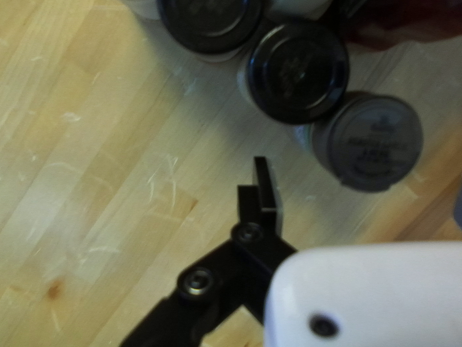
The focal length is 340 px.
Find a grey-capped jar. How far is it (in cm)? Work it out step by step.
Pixel: (373, 143)
Endpoints: (332, 174), (409, 104)
Apparent span = sqrt((409 - 332)^2 + (174 - 104)^2) = 104 px
Physical span ≈ 4.3 cm
Distance from the camera = focal length * physical span / apparent span = 340 * 4.3 / 104 = 14.1 cm
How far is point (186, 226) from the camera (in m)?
0.277
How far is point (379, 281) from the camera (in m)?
0.080
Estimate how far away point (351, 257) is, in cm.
9.0
